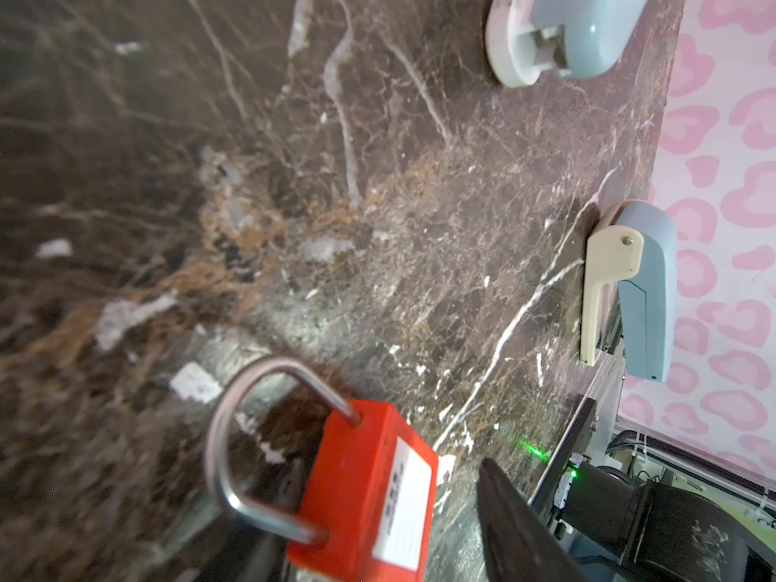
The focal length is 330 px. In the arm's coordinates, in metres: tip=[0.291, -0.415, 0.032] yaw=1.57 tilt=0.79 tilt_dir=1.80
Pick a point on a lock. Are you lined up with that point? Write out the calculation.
Lock: at (358, 530)
Spot straight below the gripper: (386, 479)
Error right in the image ≈ -0.017 m
Error up in the image ≈ 0.004 m
Image right, in the arm's axes = (cos(yaw), sin(yaw)) = (cos(1.57), sin(1.57)) = (0.001, 1.000)
Image up, in the arm's axes = (-sin(yaw), cos(yaw)) = (-1.000, 0.001)
Move = error right · image right + error up · image up = -0.017 · (0.001, 1.000) + 0.004 · (-1.000, 0.001) = (-0.004, -0.017) m
Target = tip + move = (0.291, -0.415) + (-0.004, -0.017) = (0.287, -0.432) m
Distance to move = √((-0.004)² + (-0.017)²) = 0.017 m
Lined up (within 0.02 m)? 0.017 < 0.02, so yes
